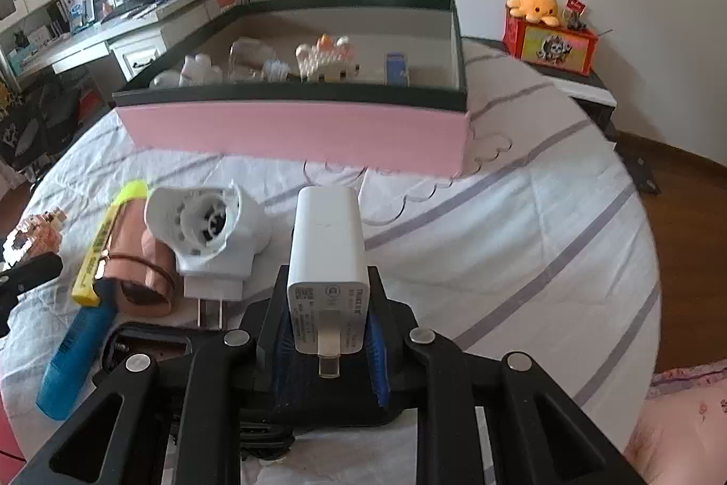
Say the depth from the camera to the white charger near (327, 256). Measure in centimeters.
about 9.2 cm
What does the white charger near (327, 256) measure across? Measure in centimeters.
about 2.2 cm
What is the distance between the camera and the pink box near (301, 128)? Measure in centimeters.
about 20.1 cm
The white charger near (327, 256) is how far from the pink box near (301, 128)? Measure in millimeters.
about 125 mm
